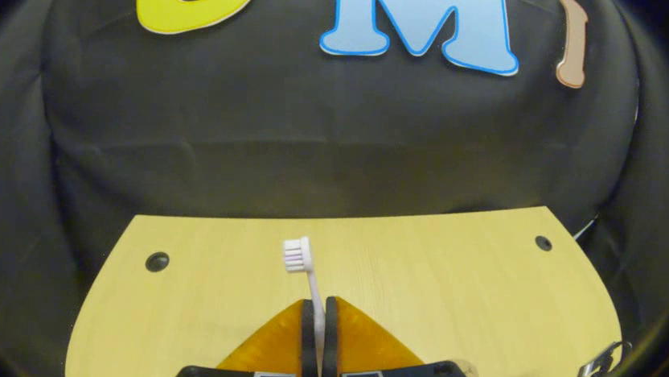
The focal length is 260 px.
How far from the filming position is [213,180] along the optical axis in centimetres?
53.6

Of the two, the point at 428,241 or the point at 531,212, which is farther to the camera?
the point at 531,212

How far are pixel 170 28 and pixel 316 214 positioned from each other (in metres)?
0.589

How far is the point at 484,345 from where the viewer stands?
0.979 feet

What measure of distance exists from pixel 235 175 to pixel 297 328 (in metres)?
0.486

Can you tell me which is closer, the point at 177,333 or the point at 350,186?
the point at 177,333

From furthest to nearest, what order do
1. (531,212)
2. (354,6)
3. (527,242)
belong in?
1. (531,212)
2. (527,242)
3. (354,6)

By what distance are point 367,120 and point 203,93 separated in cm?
33.9

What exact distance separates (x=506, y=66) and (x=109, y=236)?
124.2cm

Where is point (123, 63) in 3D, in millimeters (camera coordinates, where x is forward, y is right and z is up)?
(367, -471, 333)

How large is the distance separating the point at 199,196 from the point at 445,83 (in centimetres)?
62.1

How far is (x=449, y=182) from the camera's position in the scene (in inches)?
22.41

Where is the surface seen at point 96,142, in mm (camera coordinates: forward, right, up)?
(452, -625, 146)

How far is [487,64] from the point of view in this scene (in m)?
0.398

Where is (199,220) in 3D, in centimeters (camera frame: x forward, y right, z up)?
(54.6, -31.8, -8.6)

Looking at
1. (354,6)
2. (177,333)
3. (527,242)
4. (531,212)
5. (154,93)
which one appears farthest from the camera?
(531,212)

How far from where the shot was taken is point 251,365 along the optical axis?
0.071 meters

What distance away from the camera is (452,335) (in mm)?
326

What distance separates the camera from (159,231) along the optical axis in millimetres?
495

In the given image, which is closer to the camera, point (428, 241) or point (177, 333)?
point (177, 333)

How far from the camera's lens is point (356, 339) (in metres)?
0.094

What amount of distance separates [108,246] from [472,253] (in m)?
1.120

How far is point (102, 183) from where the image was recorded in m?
0.516
